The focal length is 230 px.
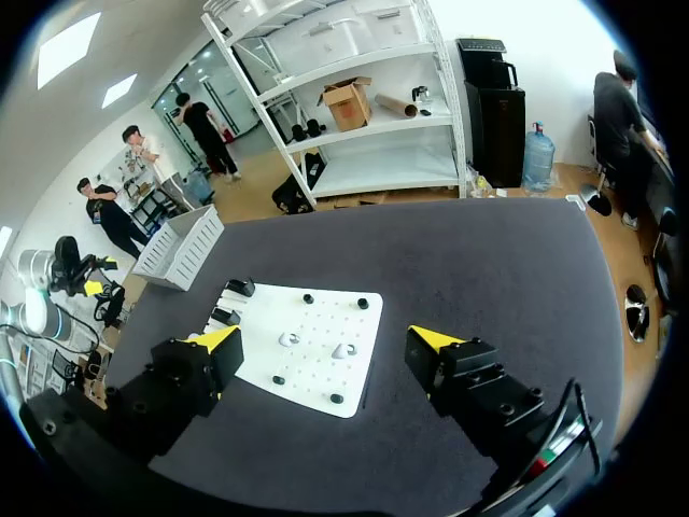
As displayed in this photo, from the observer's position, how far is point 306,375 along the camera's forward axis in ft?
0.81

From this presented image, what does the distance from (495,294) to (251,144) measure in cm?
475.0

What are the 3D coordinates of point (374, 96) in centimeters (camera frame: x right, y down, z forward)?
(30.7, -111.4, 134.2)

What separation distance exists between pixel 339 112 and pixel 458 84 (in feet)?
2.93

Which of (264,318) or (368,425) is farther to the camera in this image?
(264,318)

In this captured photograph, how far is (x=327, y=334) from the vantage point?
27.6cm

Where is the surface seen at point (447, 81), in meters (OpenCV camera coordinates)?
(0.569, -0.835, 0.774)

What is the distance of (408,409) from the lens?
0.605 ft

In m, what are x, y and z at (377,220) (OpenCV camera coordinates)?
(0.079, -0.053, 0.384)

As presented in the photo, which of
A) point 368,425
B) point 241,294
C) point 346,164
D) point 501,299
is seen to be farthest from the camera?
point 346,164

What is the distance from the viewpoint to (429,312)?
24.8 centimetres

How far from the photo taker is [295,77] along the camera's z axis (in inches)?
43.07

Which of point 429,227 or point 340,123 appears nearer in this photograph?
point 429,227

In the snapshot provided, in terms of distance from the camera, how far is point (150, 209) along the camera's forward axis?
267.3 centimetres

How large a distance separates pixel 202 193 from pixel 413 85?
9.335 feet

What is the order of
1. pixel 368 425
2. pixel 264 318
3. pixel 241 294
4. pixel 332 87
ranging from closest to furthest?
1. pixel 368 425
2. pixel 264 318
3. pixel 241 294
4. pixel 332 87

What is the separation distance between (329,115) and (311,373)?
1.76 metres

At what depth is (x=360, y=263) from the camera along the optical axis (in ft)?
1.11

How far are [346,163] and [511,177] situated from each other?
1316 millimetres

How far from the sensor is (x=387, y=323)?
0.26 metres

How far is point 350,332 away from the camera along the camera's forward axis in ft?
0.88

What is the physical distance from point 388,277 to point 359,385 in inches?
5.82

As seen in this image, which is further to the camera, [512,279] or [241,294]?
[241,294]
